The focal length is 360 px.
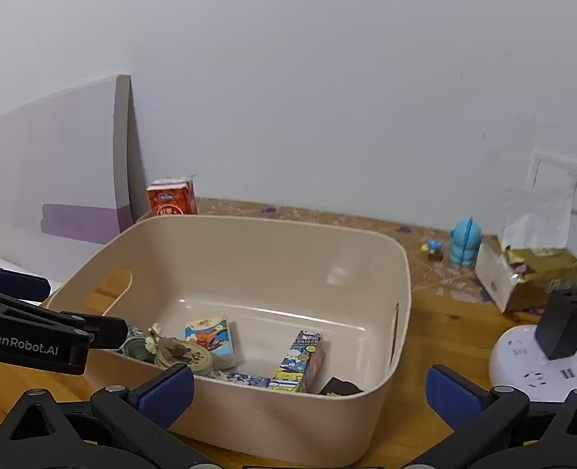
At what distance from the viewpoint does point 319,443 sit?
210 mm

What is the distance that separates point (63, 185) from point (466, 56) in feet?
2.982

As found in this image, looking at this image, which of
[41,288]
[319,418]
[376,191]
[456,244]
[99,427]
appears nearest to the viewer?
[99,427]

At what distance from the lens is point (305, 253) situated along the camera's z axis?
1.236 feet

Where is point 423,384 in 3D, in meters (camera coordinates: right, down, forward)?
(0.132, 0.145, 0.318)

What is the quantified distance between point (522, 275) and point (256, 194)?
1.642 ft

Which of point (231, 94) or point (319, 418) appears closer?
point (319, 418)

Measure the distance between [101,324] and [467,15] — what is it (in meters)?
0.589

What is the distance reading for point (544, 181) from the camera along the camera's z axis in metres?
0.483

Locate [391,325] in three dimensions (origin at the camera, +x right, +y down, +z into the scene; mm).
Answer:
(93, 82, 314)

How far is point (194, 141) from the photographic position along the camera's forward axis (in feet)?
2.342

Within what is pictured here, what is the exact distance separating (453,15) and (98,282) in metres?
0.591

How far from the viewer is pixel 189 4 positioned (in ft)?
1.902

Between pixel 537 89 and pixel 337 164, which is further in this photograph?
pixel 337 164

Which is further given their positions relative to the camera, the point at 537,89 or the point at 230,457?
the point at 537,89

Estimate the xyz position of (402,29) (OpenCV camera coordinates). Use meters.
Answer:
(0.166, -0.325, 0.482)

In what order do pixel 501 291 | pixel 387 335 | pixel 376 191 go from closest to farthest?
pixel 387 335 → pixel 501 291 → pixel 376 191

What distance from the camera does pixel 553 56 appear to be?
0.398 metres

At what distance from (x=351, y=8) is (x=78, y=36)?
0.659 m

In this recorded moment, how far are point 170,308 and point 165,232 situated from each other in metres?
0.097

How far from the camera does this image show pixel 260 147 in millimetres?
666

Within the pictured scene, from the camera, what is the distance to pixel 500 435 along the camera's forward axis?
61 mm

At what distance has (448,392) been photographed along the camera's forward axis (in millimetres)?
102
